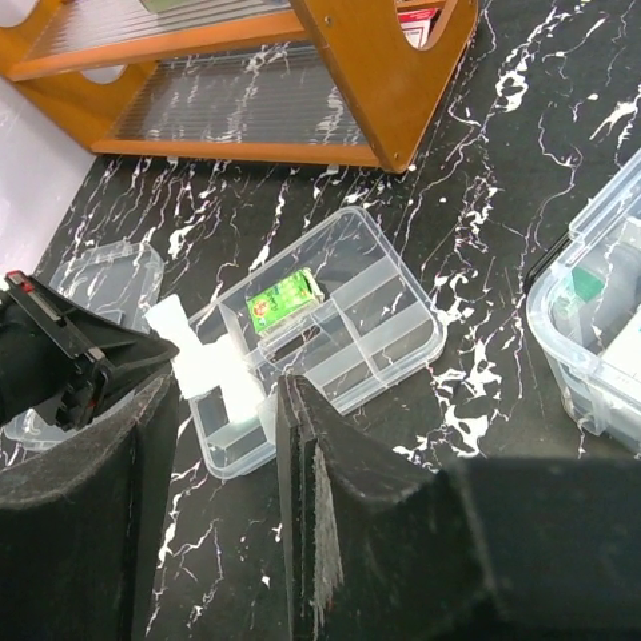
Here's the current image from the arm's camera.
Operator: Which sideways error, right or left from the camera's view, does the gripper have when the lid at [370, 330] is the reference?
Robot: left
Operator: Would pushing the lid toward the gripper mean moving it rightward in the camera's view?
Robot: no
